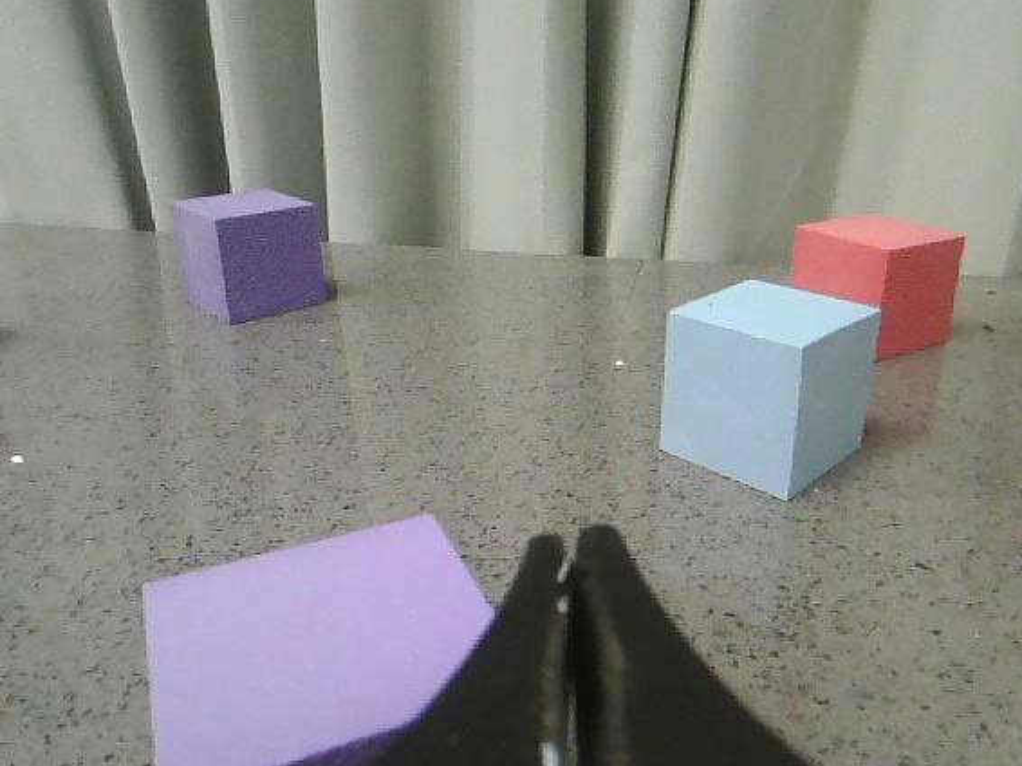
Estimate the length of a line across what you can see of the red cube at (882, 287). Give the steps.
Actual size ≈ 8.4 cm
Endpoints: (791, 274), (953, 298)
Size in pixels = √((953 − 791)² + (298 − 274)²) = 164 px
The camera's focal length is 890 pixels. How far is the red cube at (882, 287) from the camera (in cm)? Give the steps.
Depth = focal length × actual size ÷ size in pixels = 890 × 8.4 ÷ 164 = 45.6 cm
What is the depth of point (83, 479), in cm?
33.8
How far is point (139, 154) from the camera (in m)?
0.679
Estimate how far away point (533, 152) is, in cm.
62.6
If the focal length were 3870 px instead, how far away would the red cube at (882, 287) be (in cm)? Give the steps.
Depth = focal length × actual size ÷ size in pixels = 3870 × 8.4 ÷ 164 = 198.2 cm
